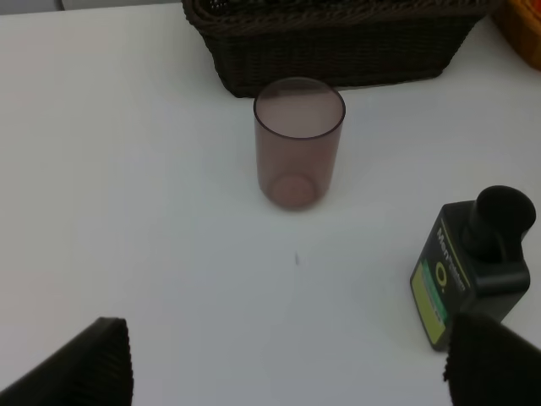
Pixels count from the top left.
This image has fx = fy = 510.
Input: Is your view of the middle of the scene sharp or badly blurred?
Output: Fairly sharp
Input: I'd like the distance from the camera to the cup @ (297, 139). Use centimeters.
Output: 35.0 centimeters
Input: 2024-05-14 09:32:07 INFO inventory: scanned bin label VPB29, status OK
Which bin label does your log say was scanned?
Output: VPB29
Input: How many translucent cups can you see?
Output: There is one translucent cup.
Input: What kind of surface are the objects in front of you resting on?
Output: A plain white tabletop
